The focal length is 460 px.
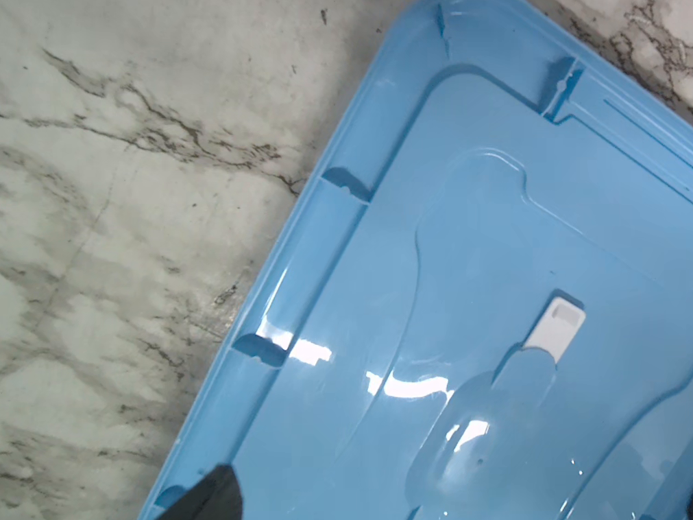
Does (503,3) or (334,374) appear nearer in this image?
(503,3)

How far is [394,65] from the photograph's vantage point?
17.2 cm

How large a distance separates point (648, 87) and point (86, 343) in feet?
0.834

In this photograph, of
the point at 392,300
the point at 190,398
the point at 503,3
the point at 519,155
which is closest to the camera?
the point at 503,3

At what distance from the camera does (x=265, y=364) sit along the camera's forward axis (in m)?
0.209

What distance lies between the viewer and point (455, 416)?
0.212m

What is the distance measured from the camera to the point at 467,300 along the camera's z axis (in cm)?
19.6

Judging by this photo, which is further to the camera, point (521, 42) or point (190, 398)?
point (190, 398)

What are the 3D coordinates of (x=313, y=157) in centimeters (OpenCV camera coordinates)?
(-1.1, -3.8, 19.1)

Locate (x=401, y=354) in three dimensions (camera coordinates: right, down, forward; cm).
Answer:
(2.6, 3.9, 20.5)

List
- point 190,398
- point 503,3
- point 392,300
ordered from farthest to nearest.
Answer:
point 190,398 → point 392,300 → point 503,3

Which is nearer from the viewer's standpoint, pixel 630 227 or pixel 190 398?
pixel 630 227

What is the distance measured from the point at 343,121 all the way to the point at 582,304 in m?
0.129

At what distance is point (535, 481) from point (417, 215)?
0.460 feet

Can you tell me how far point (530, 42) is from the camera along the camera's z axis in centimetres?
16.2

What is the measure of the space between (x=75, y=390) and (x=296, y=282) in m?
0.100

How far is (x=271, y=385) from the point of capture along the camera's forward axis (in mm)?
213

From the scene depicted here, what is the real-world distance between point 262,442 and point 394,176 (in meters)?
0.123

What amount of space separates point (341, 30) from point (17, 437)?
0.668 ft

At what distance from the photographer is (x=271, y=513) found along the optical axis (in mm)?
230

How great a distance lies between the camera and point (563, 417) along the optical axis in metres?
0.209

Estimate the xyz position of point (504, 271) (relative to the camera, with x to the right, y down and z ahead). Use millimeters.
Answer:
(69, 5, 192)

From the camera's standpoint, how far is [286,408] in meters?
0.215
